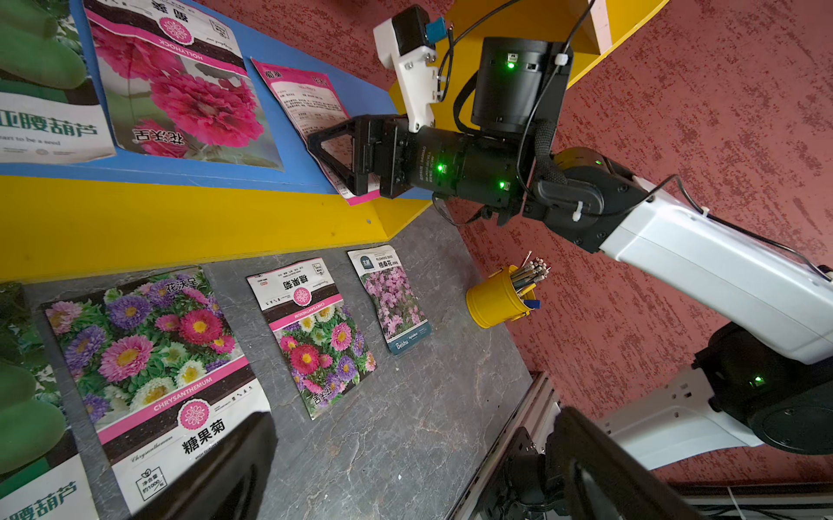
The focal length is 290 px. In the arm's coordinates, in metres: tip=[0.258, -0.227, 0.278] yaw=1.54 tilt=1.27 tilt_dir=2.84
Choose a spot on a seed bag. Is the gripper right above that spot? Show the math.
Seed bag: at (307, 100)
Spot straight below the gripper: (203, 483)
Gap right in the image ≈ -0.064 m, ignoring height (the point only appears right of the landing spot because of the viewpoint)
Gap up in the image ≈ 0.319 m
Image right, in the arm's axes = (cos(yaw), sin(yaw)) = (cos(1.54), sin(1.54)) = (0.031, 1.000)
Image up, in the arm's axes = (-sin(yaw), cos(yaw)) = (-1.000, 0.031)
Move = gap right × image right + gap up × image up = -0.064 × (0.031, 1.000) + 0.319 × (-1.000, 0.031) = (-0.321, -0.054) m
Target = tip + move = (0.258, -0.227) + (-0.321, -0.054) = (-0.063, -0.281) m
Distance to move = √((-0.321)² + (-0.054)²) = 0.326 m
Lined up (within 0.02 m)? 0.326 ≥ 0.02, so no
